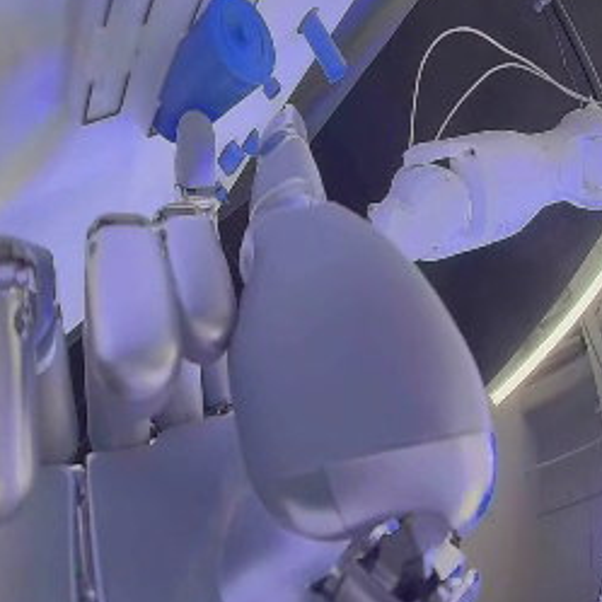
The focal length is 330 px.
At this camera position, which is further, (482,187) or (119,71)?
(482,187)

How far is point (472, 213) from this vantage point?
344mm

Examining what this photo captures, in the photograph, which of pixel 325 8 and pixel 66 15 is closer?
pixel 66 15

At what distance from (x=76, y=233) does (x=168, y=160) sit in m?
0.076

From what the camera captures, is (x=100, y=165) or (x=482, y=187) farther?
(x=482, y=187)

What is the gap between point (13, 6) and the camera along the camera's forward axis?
0.049 m

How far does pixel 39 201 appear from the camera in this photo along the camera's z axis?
12.0 cm

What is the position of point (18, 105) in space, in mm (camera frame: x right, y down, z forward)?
(-96, -49, 74)

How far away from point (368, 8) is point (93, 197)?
334mm

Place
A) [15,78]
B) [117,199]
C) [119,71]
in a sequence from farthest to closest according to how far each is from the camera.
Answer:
[117,199], [119,71], [15,78]

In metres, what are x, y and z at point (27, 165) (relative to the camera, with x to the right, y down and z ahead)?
(-0.112, -0.040, 0.097)

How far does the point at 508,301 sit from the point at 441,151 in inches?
32.16

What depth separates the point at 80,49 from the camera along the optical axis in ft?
0.252

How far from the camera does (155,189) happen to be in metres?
0.225

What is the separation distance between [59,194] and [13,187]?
1.27 inches

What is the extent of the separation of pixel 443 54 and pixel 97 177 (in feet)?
2.429

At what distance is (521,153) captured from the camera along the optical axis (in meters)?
0.335

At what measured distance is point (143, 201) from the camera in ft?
0.723

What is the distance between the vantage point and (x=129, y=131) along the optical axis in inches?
5.57

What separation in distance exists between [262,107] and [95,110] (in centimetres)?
19.3

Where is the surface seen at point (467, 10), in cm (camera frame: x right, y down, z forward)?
(37.8, -46.6, 52.8)

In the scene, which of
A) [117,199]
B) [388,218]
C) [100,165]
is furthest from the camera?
[388,218]

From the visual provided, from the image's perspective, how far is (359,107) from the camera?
0.684 metres
